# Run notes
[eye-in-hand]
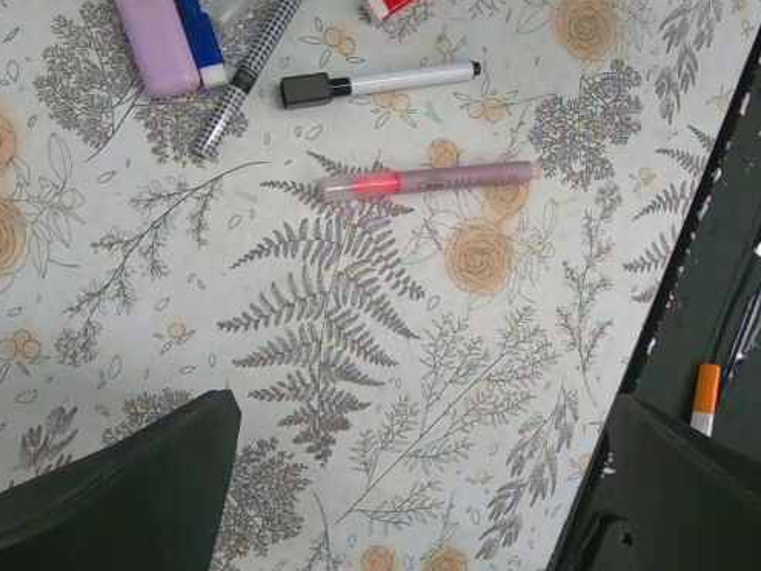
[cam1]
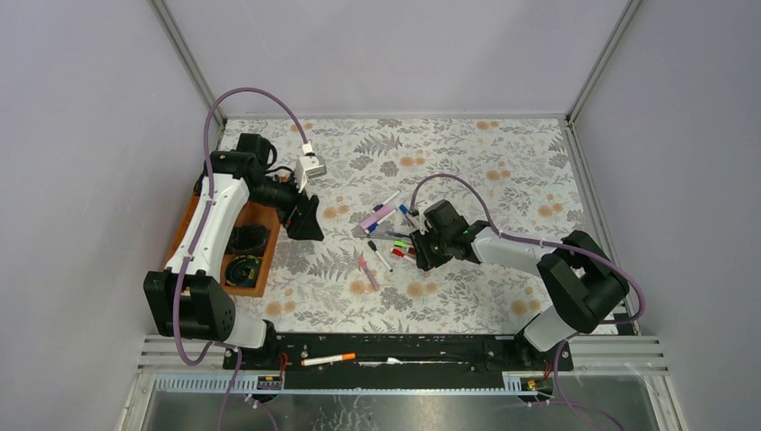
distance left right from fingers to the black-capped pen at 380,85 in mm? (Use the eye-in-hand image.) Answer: left by 26 millimeters
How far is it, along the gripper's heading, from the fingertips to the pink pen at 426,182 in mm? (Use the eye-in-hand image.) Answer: about 191 millimeters
